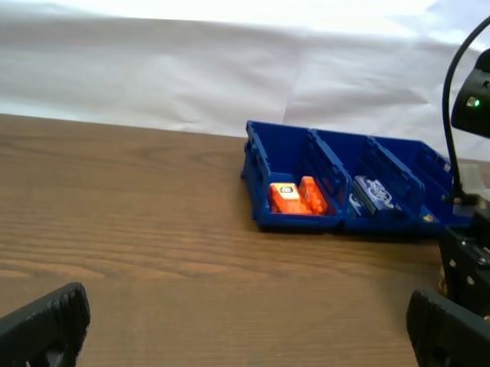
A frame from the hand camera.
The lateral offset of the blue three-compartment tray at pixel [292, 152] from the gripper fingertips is 52 millimetres to the right.
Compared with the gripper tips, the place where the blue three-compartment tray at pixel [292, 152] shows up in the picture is higher.
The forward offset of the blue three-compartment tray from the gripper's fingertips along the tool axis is 415 millimetres.
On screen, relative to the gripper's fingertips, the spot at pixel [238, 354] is lower.
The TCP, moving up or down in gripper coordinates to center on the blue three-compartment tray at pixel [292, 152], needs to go 112 millimetres down.
